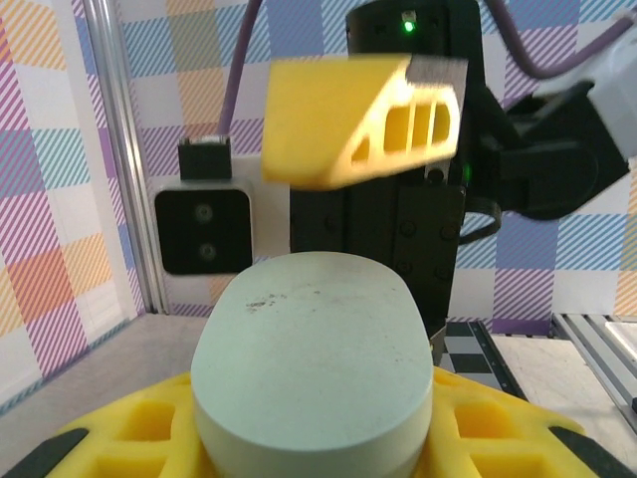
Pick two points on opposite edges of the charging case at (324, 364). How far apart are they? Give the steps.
Actual size: about 3.8 cm
Endpoints: (192, 364), (432, 364)
Apparent size = 432 - 192 = 240 px
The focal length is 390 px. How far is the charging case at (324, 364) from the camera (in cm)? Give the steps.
Depth = focal length * actual size / apparent size = 390 * 3.8 / 240 = 6.2 cm
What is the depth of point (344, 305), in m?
0.072
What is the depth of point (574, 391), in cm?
44.7
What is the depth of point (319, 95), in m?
0.082
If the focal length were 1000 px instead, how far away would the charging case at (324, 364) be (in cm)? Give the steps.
Depth = focal length * actual size / apparent size = 1000 * 3.8 / 240 = 15.8 cm
